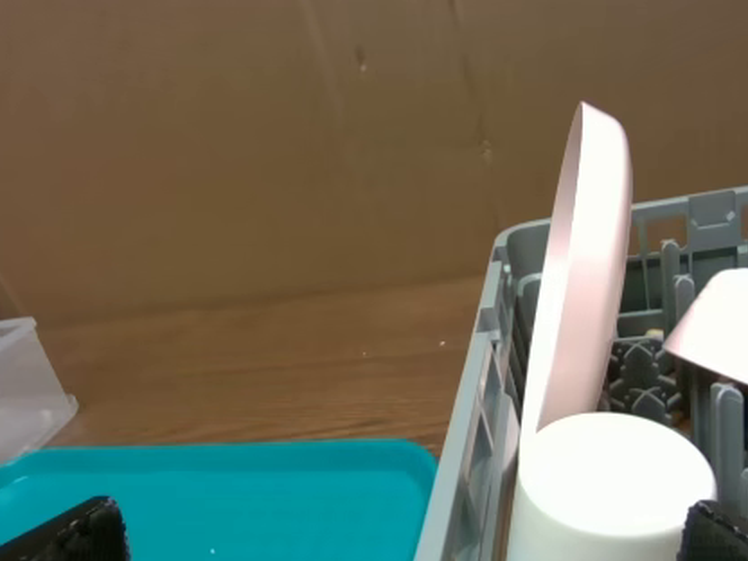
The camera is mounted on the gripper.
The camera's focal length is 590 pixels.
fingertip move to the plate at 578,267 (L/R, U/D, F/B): Right: 6.3 centimetres / up: 0.0 centimetres / forward: 12.8 centimetres
